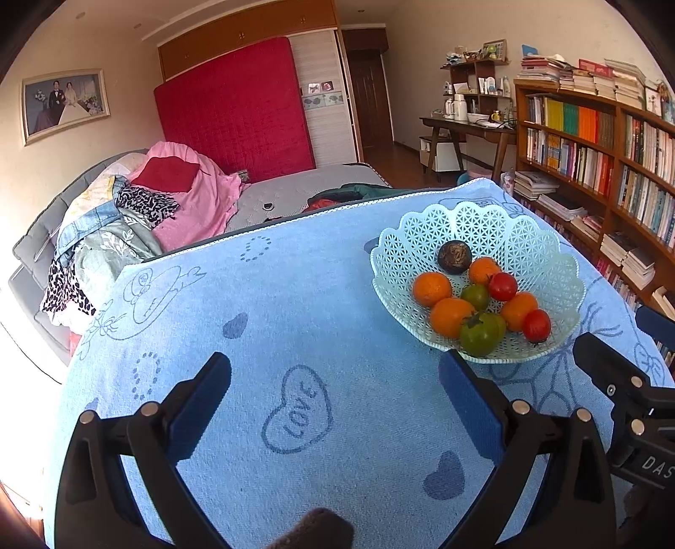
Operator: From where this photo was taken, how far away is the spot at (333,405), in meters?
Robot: 0.19 m
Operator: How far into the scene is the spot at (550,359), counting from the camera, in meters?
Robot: 0.17 m
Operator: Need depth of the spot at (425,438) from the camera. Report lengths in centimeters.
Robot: 16 cm
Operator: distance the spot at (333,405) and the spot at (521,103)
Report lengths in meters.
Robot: 1.93 m
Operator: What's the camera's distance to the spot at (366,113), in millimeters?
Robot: 4238 mm
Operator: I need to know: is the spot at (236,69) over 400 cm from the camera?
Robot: no
